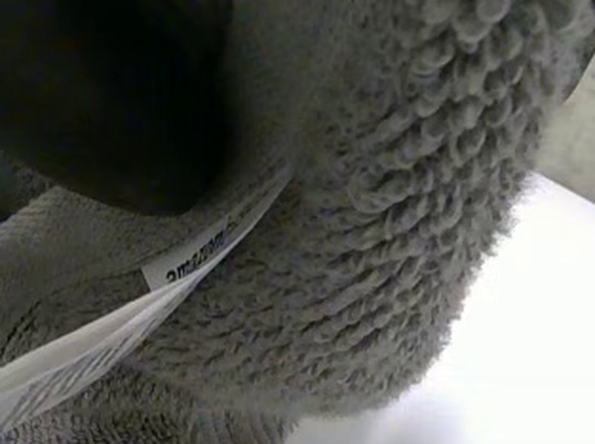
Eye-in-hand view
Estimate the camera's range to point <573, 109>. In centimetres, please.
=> 60.1cm.
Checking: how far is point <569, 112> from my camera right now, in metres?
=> 0.603m.
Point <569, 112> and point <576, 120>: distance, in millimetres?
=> 8mm.
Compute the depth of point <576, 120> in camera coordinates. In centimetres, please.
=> 60.1cm.
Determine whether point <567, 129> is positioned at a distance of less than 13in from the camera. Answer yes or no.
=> No.
